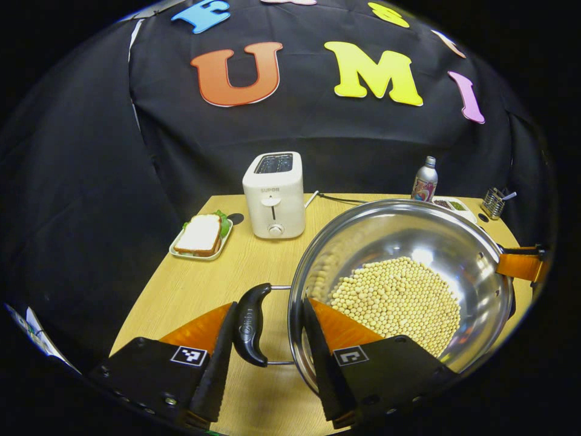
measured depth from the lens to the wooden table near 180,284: 320 millimetres.
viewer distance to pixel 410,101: 466 millimetres.
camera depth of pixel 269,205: 352 millimetres.
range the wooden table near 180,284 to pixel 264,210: 244 millimetres.
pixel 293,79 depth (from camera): 464 millimetres.
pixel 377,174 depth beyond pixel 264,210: 265 millimetres.
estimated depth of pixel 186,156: 585 millimetres.
